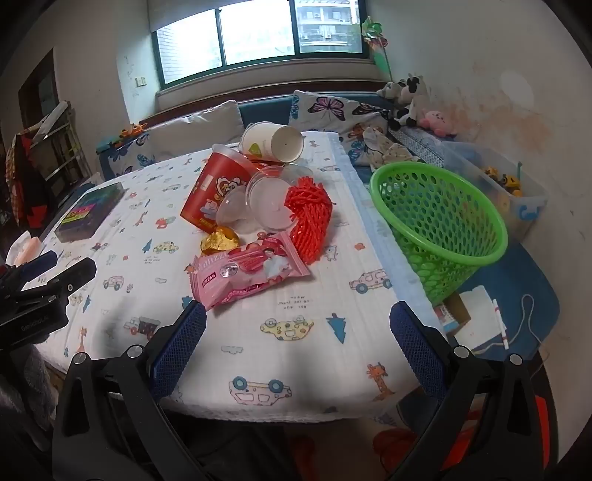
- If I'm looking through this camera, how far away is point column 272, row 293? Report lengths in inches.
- 9.6 inches
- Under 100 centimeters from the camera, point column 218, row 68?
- no
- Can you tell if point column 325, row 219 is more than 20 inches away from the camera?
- no
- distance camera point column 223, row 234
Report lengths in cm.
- 29.2 centimeters
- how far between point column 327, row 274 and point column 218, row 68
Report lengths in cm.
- 227.8 centimeters
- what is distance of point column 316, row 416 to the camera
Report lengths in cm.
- 15.7 centimeters
